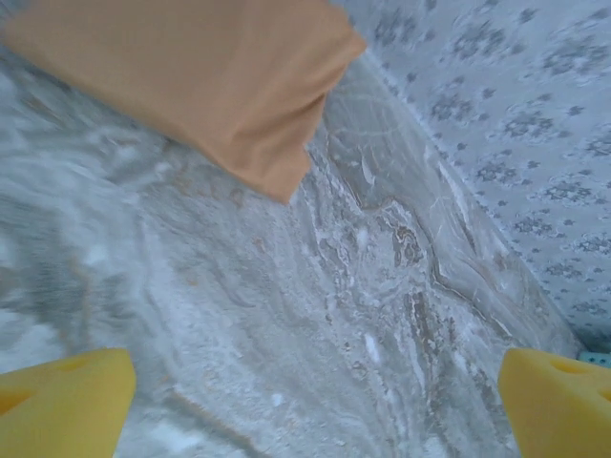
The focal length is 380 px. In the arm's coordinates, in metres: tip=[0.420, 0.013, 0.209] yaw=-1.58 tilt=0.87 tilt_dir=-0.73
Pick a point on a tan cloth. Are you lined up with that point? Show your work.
Tan cloth: pixel (232, 76)
Where the gripper would land if lowered straight down: (135, 321)
Offset right in the image ≈ 0.049 m
Offset up in the image ≈ 0.179 m
Image right, in the arm's axes = (cos(yaw), sin(yaw)) = (cos(-1.58), sin(-1.58)) = (-0.009, -1.000)
Image up, in the arm's axes = (-sin(yaw), cos(yaw)) = (1.000, -0.009)
Move = offset right * image right + offset up * image up = 0.049 * (-0.009, -1.000) + 0.179 * (1.000, -0.009) = (0.179, -0.051) m
Target = tip + move = (0.420, 0.013) + (0.179, -0.051) = (0.599, -0.038) m
Length of the move = sqrt(0.179^2 + (-0.051)^2) = 0.186 m
Lined up (within 0.02 m)? 0.186 >= 0.02, so no
